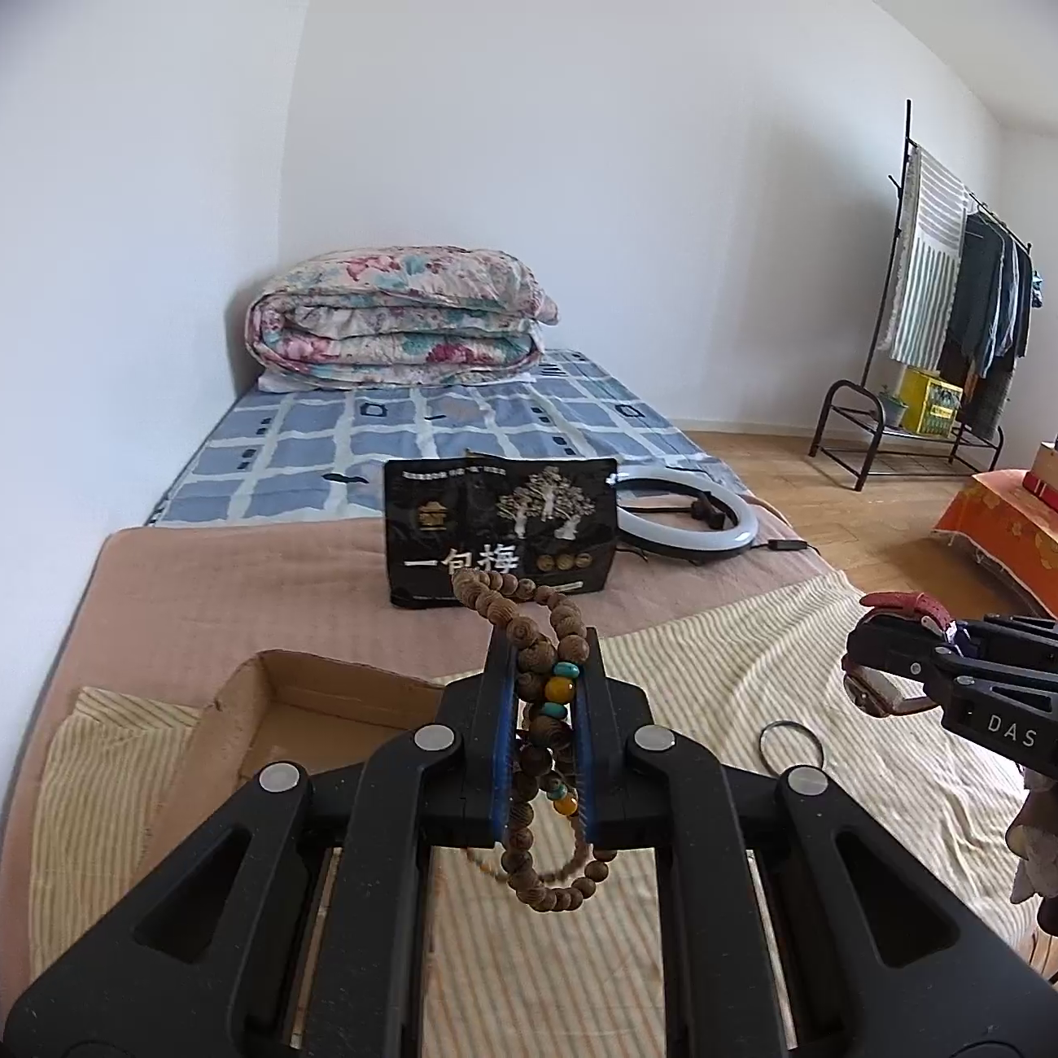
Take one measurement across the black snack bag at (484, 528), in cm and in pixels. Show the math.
Actual span ≈ 23.1 cm
Edges: (385, 535), (616, 521)
Span in pixels = sqrt((616 - 385)^2 + (535 - 521)^2) = 231 px
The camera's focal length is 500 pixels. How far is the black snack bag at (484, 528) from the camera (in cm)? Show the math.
Depth = focal length * actual span / span in pixels = 500 * 23.1 / 231 = 50.0 cm
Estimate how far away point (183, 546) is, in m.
0.50
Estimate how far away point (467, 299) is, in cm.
104.9
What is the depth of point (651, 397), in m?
1.90
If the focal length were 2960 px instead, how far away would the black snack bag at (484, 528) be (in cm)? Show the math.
Depth = focal length * actual span / span in pixels = 2960 * 23.1 / 231 = 296.0 cm
